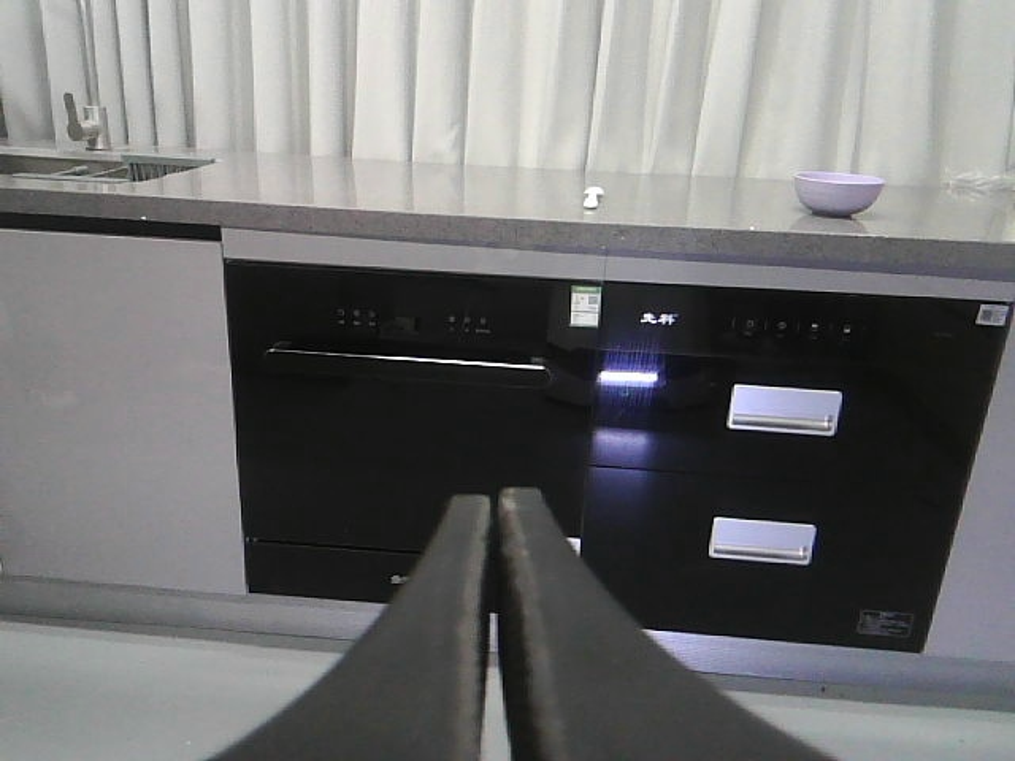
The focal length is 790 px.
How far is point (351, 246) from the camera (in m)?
1.188
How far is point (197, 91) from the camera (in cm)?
178.2
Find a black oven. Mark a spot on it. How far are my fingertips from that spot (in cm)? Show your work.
Where the fingertips would meet: pixel (487, 545), depth: about 12.0 cm
Black oven: pixel (397, 392), depth: about 125.7 cm
Ahead = object depth - fingertip depth = 125.7 - 12.0 = 113.7 cm
Right of the fingertips: about -14.0 cm
Down from the fingertips: about 4.0 cm
Straight-line distance = sqrt(ahead^2 + right^2 + down^2) = sqrt(113.7^2 + (-14.0)^2 + 4.0^2) = 114.6 cm
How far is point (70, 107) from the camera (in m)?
1.609
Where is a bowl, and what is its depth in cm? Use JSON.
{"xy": [833, 194], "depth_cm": 120.2}
